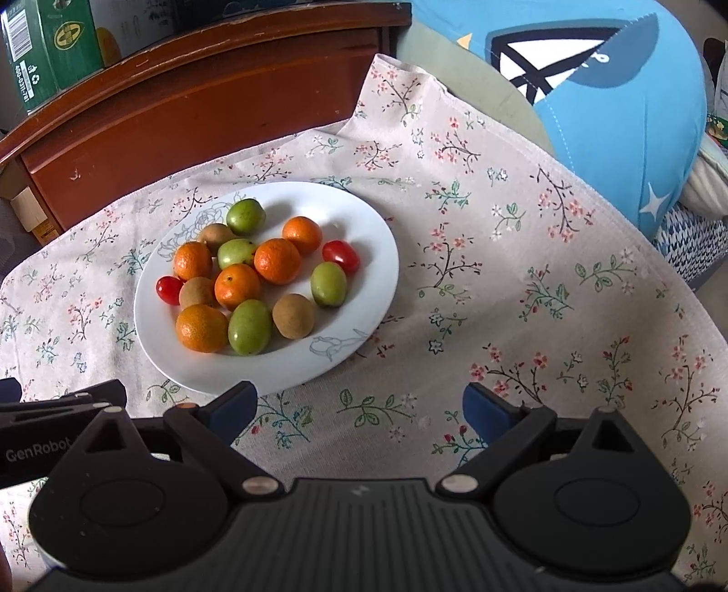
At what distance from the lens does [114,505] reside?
0.041m

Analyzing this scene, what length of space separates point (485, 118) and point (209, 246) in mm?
233

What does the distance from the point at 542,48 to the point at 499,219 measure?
0.474 ft

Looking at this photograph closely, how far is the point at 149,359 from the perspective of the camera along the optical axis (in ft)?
0.633

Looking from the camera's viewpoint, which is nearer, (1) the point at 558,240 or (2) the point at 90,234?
(1) the point at 558,240

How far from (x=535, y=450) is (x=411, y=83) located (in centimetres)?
33.3

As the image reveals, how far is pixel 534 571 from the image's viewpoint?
0.108 ft

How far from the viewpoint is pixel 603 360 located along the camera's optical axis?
192 mm

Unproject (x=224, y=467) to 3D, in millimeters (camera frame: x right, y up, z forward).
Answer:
(-28, -33, 60)

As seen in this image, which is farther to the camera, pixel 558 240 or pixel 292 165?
pixel 292 165

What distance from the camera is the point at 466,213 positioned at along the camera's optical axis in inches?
10.99

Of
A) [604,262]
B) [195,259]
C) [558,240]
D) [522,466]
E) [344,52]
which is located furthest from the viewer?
[344,52]

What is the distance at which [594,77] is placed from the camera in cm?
12.5

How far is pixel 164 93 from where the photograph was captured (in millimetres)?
250

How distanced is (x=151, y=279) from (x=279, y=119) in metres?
0.224

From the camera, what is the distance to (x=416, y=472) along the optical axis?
0.543 feet

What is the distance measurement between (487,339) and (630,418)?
12.2 centimetres

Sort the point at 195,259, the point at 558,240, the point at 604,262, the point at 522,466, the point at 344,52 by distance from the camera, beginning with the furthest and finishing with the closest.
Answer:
1. the point at 344,52
2. the point at 195,259
3. the point at 558,240
4. the point at 604,262
5. the point at 522,466

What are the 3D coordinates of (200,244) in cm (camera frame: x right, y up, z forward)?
(-11.8, 4.6, 22.9)

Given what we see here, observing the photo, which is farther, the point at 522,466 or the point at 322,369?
the point at 322,369

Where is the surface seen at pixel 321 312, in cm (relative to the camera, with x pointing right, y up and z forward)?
(-2.5, -0.4, 22.2)

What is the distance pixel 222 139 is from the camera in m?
0.324

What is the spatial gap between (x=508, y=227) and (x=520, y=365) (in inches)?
4.44
